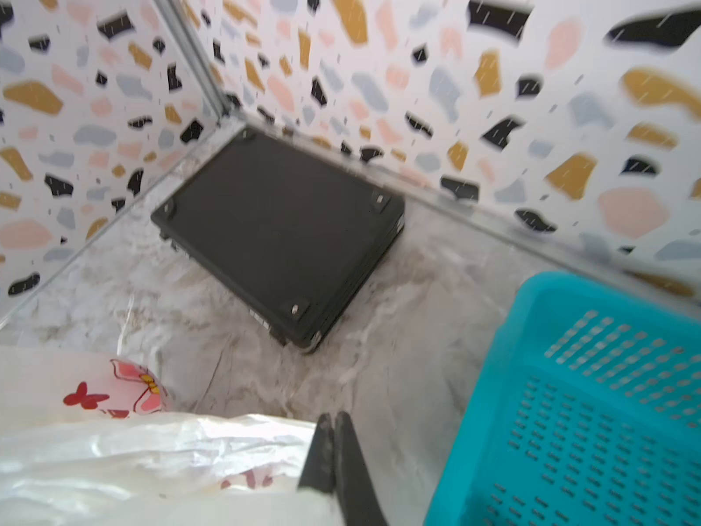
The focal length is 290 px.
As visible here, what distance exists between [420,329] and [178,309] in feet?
1.05

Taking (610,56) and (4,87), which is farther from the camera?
(4,87)

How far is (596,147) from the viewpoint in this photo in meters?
0.28

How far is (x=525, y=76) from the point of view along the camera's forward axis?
0.28m

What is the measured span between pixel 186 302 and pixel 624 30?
19.69 inches

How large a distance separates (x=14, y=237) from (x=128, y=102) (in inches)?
11.00

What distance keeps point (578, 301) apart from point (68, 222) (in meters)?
0.74

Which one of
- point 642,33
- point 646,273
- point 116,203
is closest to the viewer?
point 642,33

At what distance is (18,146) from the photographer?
0.41m

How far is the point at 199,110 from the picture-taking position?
60.4 centimetres

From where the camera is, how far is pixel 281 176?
39.6cm

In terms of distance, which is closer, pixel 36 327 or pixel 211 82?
pixel 36 327

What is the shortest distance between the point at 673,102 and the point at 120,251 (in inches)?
25.86

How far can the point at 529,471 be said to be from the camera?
0.872 feet

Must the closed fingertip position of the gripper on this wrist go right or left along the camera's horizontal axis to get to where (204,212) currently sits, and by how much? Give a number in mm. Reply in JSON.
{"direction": "left", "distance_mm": 192}

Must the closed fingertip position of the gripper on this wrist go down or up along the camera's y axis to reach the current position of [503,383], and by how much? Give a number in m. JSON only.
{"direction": "down", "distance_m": 0.027}

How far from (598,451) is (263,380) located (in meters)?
0.32

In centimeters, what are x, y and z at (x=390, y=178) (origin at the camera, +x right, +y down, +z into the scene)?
(6.0, -12.3, 46.2)

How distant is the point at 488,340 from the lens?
0.33 meters

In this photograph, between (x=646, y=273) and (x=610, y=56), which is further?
(x=646, y=273)

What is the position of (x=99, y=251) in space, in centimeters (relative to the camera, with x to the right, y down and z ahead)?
(-41.3, -1.8, 46.0)

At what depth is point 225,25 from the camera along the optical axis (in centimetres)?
45.5

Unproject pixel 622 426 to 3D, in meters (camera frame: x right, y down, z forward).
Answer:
(0.239, 0.134, 0.274)

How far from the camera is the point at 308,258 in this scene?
0.33m

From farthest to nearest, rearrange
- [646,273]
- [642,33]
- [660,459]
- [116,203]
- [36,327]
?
[116,203]
[36,327]
[646,273]
[660,459]
[642,33]

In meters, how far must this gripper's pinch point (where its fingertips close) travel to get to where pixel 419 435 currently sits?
0.23

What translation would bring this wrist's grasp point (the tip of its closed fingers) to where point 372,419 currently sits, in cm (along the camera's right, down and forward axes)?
(2.6, 9.8, 20.8)
